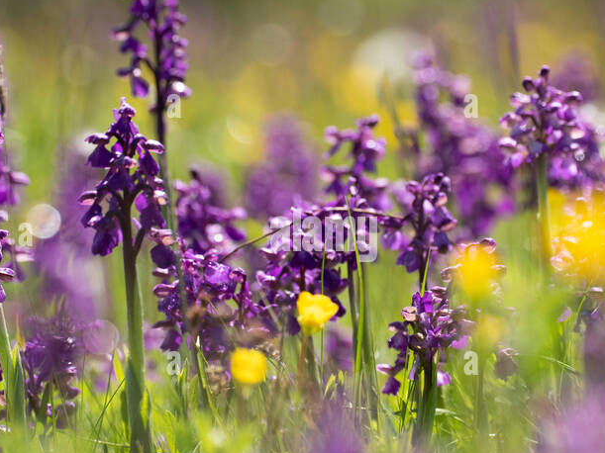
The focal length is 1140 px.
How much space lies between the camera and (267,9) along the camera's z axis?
45.5 ft

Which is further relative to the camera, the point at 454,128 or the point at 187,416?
the point at 454,128

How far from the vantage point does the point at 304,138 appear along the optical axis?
17.4 ft

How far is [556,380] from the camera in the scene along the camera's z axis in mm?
2904

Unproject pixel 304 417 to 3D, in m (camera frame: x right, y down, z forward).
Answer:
(0.00, 0.47, 2.78)

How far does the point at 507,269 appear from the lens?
3689mm

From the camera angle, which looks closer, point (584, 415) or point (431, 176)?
point (584, 415)

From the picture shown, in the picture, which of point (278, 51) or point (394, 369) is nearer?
point (394, 369)

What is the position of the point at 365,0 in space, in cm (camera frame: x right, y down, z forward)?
(87, -310, 1577)

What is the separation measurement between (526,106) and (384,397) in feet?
2.97

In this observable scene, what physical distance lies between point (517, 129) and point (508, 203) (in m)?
1.05

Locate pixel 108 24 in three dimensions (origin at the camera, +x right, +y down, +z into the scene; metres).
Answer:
(-1.94, -2.03, 11.56)

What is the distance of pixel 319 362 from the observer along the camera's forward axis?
326 cm

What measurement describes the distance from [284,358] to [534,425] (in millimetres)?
812

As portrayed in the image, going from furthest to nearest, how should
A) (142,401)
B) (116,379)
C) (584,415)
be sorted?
(116,379)
(142,401)
(584,415)

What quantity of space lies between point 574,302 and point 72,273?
172 cm

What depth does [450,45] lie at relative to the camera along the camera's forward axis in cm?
654

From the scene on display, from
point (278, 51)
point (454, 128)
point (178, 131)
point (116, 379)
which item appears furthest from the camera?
point (278, 51)

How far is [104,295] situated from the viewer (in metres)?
4.20

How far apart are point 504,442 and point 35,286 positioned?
2.16 m

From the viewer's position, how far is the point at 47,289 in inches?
154

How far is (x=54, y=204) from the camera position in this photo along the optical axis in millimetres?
4843

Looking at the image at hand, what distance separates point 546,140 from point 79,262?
1.83 metres
